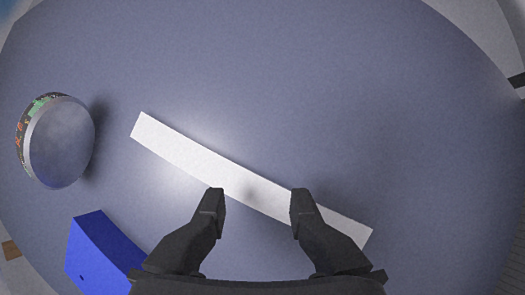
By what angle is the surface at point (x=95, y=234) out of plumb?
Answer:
Around 0 degrees.
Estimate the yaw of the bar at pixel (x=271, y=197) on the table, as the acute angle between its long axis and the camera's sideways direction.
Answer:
Around 27 degrees.
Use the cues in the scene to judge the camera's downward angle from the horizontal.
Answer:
Around 87 degrees.
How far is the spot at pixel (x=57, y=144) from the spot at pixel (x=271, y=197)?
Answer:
Around 18 centimetres.
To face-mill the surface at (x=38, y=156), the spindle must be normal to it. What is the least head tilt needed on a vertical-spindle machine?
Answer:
Around 90 degrees.
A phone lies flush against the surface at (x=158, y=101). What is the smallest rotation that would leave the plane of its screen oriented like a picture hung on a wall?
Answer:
Around 90 degrees.
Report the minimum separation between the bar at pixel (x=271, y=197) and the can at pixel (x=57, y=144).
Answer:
Around 5 centimetres.
